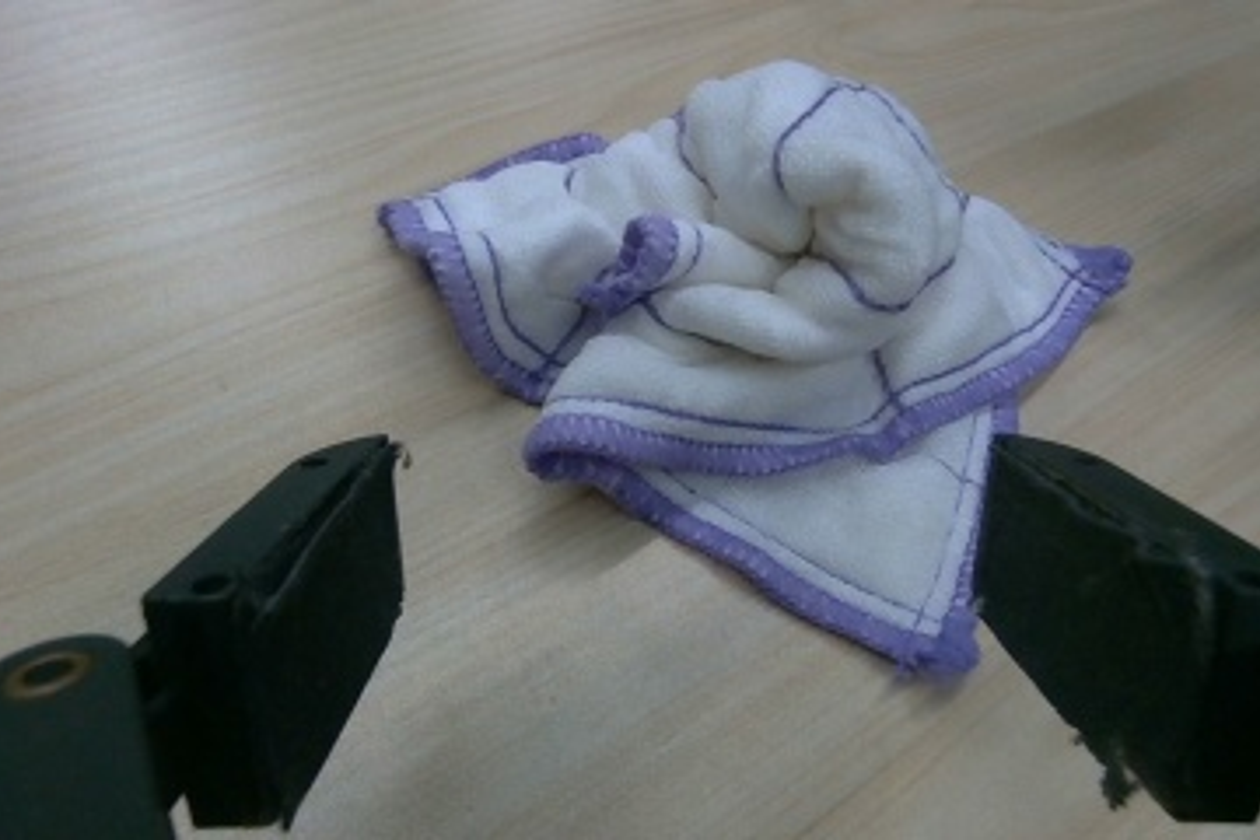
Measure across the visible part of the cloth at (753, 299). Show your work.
Actual size ≈ 9.0 cm
Edge pixels: (638, 513), (870, 85)
Apparent size = sqrt((870 - 638)^2 + (513 - 85)^2) = 487 px
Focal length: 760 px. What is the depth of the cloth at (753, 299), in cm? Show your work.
Distance = focal length * actual size / apparent size = 760 * 9.0 / 487 = 14.0 cm
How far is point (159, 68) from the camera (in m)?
0.21
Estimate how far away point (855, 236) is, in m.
0.14
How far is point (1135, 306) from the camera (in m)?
0.20
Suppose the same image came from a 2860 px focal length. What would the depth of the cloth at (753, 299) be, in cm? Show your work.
Distance = focal length * actual size / apparent size = 2860 * 9.0 / 487 = 52.9 cm
